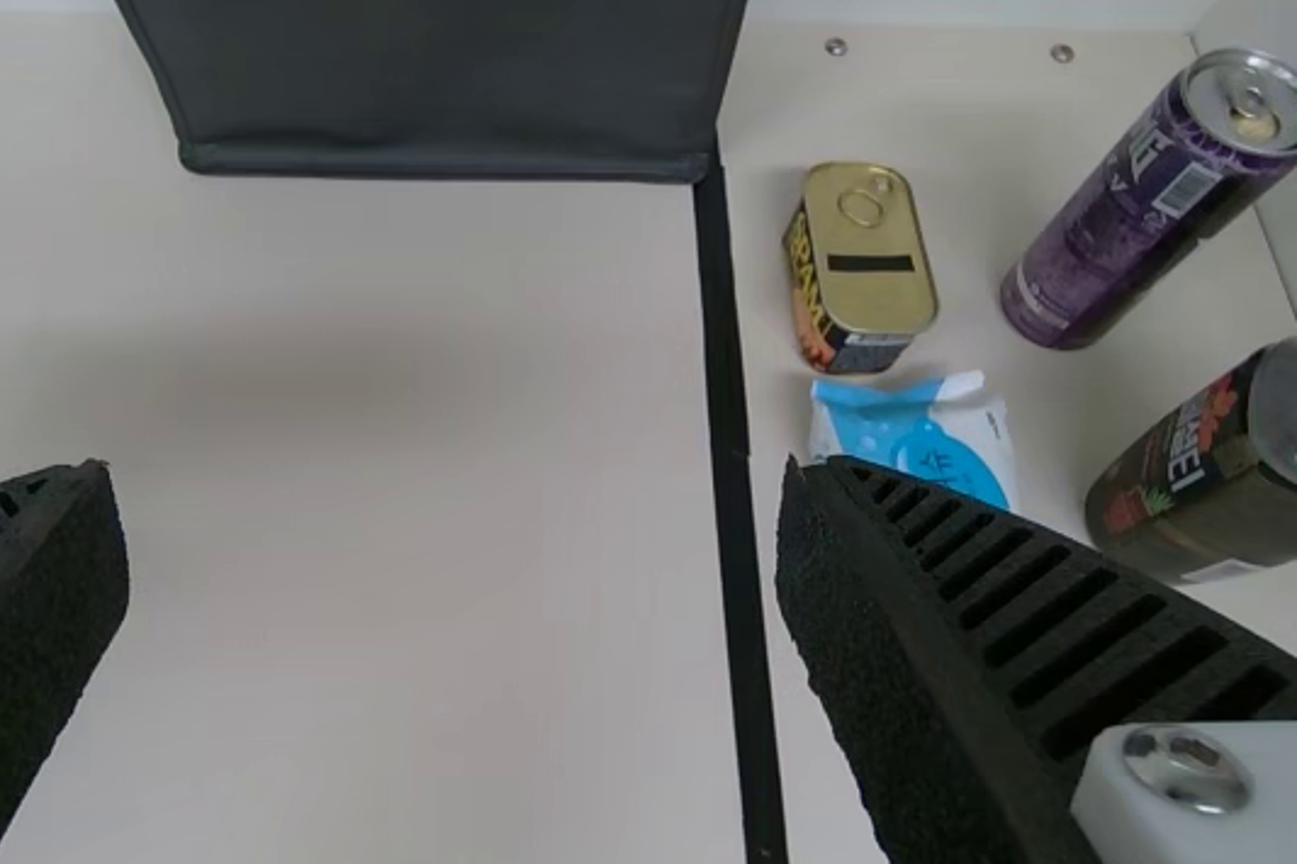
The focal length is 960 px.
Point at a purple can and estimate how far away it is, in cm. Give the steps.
Pixel: (1213, 144)
Edges: (1112, 149), (1195, 245)
Size in the image = √((1195 − 1112)² + (245 − 149)²) = 127 px
True size ≈ 5.4 cm
Distance = focal length × true size ÷ size in the image = 960 × 5.4 ÷ 127 = 40.8 cm
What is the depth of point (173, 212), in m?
0.528
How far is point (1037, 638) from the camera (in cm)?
8.1
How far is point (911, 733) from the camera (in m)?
0.079
